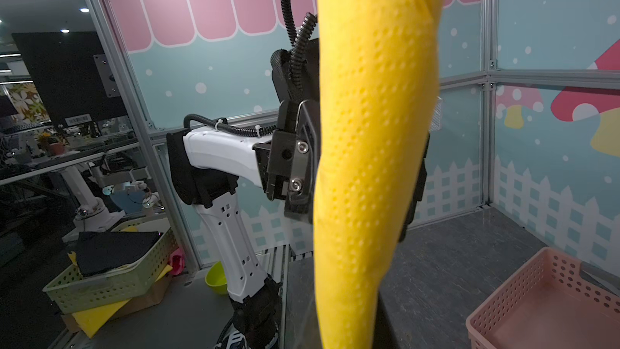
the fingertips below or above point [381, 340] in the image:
above
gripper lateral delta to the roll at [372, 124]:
right 0.2 in
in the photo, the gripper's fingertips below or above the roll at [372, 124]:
below
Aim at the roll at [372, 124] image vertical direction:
up
